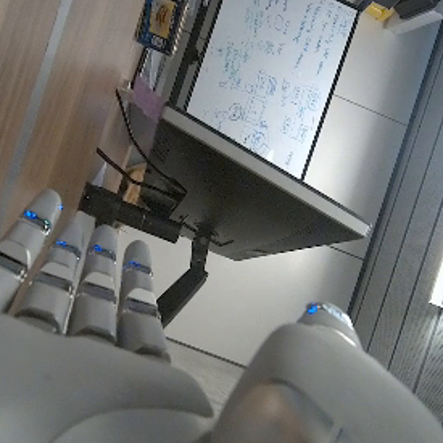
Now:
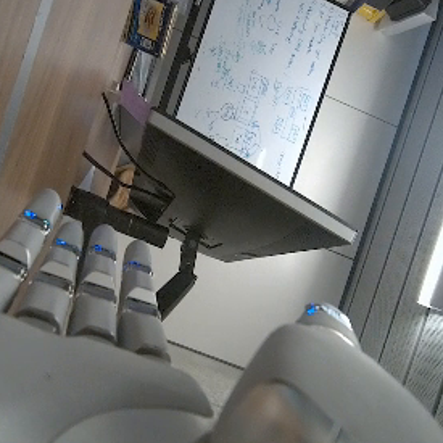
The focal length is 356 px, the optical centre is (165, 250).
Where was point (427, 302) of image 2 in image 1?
[440, 301]
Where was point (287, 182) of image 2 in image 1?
[298, 177]
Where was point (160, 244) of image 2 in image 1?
[173, 239]
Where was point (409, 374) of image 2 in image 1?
[422, 373]
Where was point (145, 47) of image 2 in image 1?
[157, 45]
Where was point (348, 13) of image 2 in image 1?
[356, 12]
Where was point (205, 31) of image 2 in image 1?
[213, 31]
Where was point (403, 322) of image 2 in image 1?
[415, 322]
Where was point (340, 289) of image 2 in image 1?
[350, 287]
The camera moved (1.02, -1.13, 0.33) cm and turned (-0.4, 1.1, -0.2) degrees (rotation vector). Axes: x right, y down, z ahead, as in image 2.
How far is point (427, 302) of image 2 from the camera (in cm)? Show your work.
In image 1: (440, 301)
Lens distortion: small
Without the rotation = (440, 301) rotated by (0.4, -1.1, 0.2) degrees = (429, 299)
Shift in y = 299 - 302 = -3 px, too small to triangulate
Depth ≈ 162.2 cm
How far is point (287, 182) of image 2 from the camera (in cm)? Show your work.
In image 1: (298, 177)
Lens distortion: small, but non-square pixels can throw off triangulation
Depth ≈ 210.3 cm
